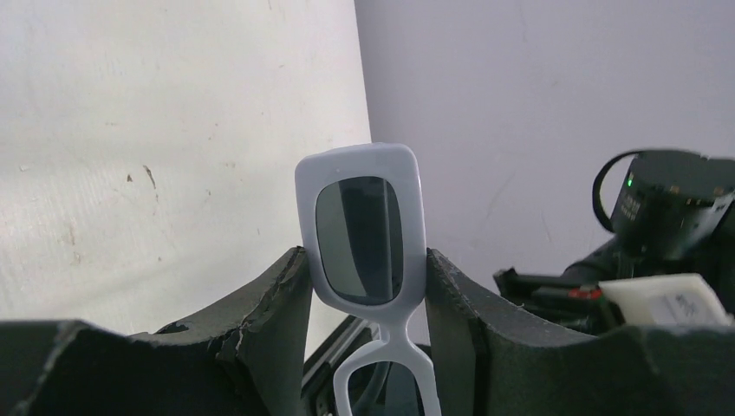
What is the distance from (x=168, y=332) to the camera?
0.225 feet

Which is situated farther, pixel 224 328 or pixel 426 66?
pixel 426 66

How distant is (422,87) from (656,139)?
39.4 centimetres

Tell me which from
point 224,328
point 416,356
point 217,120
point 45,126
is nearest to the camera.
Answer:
point 224,328

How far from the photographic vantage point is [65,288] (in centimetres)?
20.7

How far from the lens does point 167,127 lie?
0.276 metres

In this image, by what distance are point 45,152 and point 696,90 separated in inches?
30.97

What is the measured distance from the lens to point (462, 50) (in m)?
0.643

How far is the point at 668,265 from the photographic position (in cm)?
25.1

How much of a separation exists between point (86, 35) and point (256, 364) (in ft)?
0.850

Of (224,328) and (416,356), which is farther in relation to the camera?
(416,356)

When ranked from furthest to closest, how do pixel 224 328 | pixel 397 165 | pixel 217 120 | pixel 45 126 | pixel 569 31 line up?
pixel 569 31 > pixel 217 120 > pixel 45 126 > pixel 397 165 > pixel 224 328

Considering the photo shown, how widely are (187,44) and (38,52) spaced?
114 mm

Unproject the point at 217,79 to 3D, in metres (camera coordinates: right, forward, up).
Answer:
(-0.145, 0.328, 0.124)

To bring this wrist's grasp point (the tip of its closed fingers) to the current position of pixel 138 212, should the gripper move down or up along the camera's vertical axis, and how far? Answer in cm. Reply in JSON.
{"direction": "up", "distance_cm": 2.2}

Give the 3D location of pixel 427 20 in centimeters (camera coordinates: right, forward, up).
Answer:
(8.4, 64.4, 34.6)

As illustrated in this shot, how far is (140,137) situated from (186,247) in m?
0.088

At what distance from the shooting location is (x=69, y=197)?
0.691 feet

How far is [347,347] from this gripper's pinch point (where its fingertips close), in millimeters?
441

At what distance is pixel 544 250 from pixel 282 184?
519 millimetres

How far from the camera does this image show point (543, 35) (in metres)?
0.607

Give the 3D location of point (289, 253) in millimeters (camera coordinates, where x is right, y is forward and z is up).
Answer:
(-32, 133, -13)

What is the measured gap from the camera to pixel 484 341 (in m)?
0.069

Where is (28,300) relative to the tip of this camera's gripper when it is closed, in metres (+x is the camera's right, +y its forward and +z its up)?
(-0.181, 0.041, -0.024)

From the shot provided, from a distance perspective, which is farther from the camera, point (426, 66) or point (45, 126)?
point (426, 66)

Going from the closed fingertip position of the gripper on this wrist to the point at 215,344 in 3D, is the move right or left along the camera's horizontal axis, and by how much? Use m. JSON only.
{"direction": "left", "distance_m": 0.024}

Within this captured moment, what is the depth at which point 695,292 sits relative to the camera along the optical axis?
203 mm
